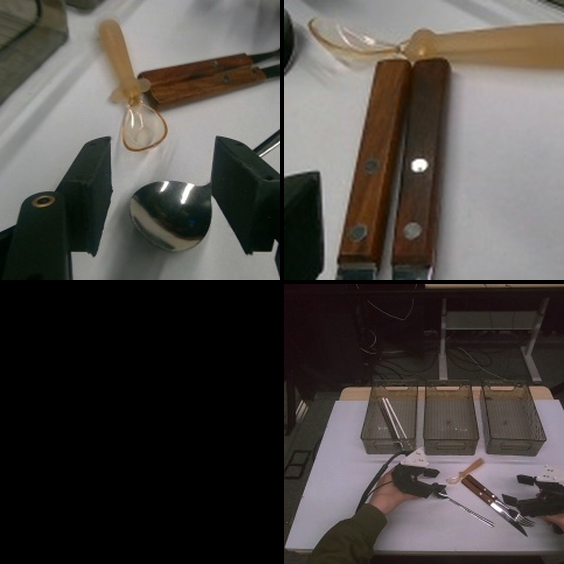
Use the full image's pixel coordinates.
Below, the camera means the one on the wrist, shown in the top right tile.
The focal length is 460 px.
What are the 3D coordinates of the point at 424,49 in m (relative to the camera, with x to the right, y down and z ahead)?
(0.001, -0.040, 0.208)

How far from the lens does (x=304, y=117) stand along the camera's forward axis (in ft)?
0.676

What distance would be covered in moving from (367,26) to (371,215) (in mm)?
127

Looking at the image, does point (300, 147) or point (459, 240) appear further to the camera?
point (300, 147)

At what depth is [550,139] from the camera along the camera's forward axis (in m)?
0.173

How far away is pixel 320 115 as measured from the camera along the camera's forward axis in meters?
0.205

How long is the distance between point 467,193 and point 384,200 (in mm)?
29

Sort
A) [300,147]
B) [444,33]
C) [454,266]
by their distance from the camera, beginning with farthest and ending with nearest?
1. [444,33]
2. [300,147]
3. [454,266]

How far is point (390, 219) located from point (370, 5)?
0.478ft

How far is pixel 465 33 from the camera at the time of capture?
20.6 cm

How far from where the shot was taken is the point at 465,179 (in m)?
0.168

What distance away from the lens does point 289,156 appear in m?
0.191

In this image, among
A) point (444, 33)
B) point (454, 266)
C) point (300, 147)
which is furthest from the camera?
point (444, 33)

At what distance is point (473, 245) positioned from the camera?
149 mm

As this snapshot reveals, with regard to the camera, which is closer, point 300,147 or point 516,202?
point 516,202

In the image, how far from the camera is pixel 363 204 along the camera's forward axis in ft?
0.511

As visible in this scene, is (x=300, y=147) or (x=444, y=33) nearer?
(x=300, y=147)

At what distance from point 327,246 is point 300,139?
57mm

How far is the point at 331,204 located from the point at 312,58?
0.312 ft

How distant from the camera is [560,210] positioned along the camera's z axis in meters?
0.151

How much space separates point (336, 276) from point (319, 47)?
0.445ft

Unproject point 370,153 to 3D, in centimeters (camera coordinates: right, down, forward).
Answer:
(-2.0, 0.5, 17.1)

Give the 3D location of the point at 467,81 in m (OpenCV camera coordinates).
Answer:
(0.019, -0.025, 0.204)
